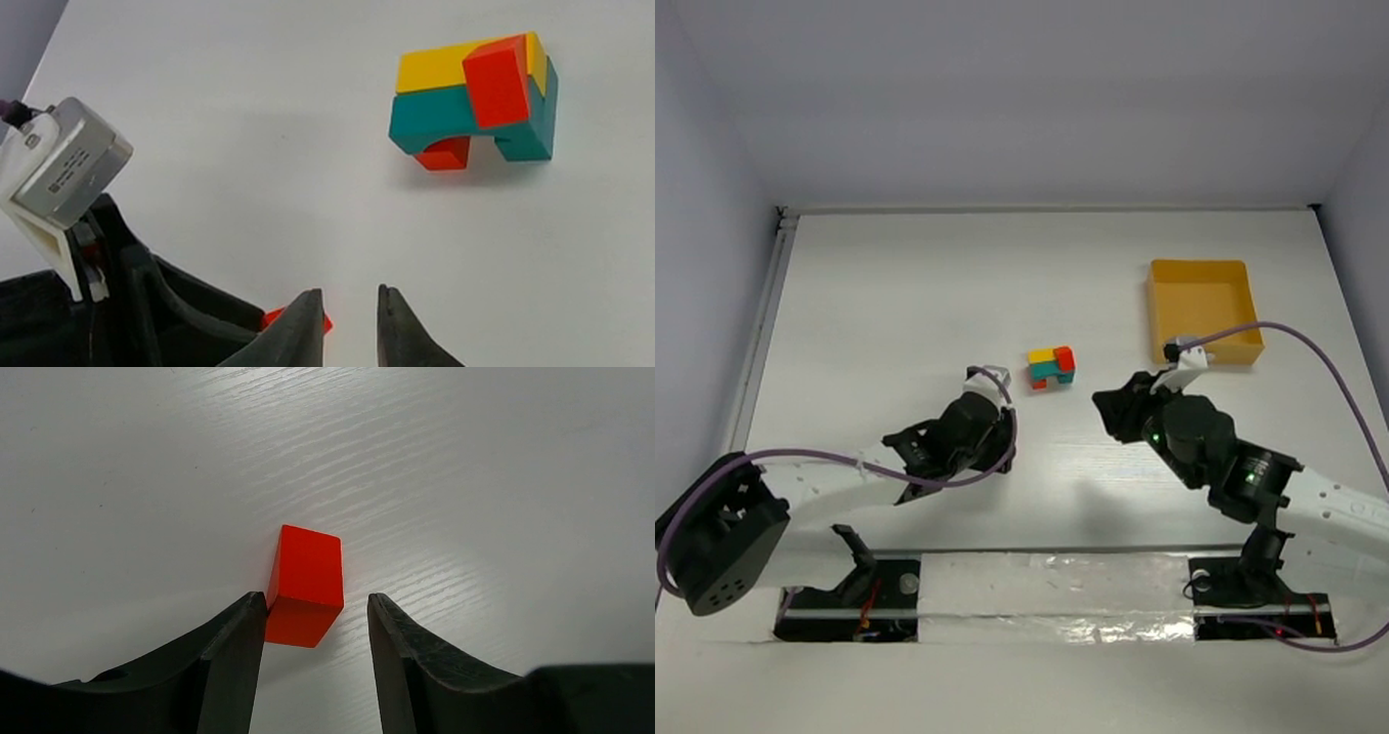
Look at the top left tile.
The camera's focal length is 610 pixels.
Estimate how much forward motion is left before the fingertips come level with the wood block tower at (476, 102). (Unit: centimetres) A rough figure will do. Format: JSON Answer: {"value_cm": 15}
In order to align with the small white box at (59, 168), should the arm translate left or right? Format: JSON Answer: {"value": "left"}
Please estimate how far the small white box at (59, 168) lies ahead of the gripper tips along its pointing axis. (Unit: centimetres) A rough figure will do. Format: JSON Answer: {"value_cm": 8}
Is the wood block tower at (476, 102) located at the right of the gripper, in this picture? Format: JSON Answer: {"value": true}
